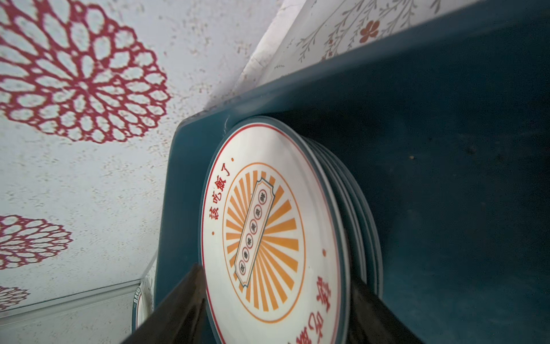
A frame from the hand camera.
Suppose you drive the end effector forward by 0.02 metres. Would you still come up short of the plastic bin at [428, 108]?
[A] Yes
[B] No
[A]
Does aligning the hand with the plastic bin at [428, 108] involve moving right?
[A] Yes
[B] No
[A]
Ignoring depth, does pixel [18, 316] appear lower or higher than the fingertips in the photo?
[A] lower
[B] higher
[A]
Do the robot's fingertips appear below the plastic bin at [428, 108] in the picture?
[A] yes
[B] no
[A]
